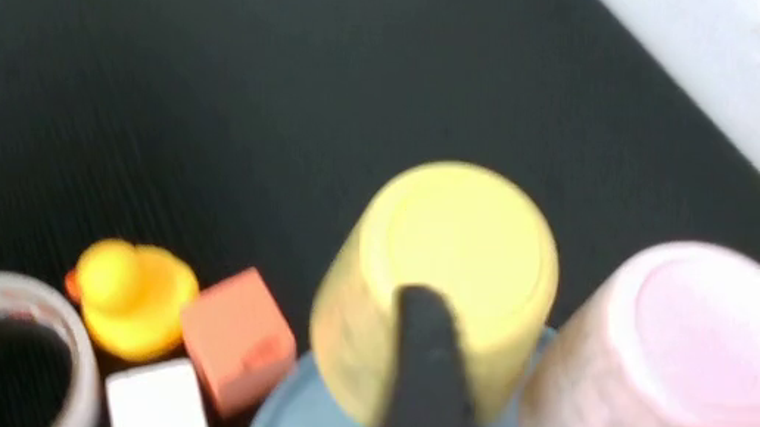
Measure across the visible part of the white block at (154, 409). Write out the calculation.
Physical size ~ 3.7 cm
Endpoints: (110, 418), (200, 401)
Size in the image = sqrt((200 - 110)**2 + (418 - 401)**2) = 92 px
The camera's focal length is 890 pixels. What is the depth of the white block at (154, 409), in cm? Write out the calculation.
Depth = focal length * physical size / size in the image = 890 * 3.7 / 92 = 35.8 cm
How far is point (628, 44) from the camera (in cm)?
54.0
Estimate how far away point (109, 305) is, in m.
0.394
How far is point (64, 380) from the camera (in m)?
0.406
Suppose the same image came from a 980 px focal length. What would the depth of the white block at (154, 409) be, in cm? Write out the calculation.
Depth = focal length * physical size / size in the image = 980 * 3.7 / 92 = 39.4 cm
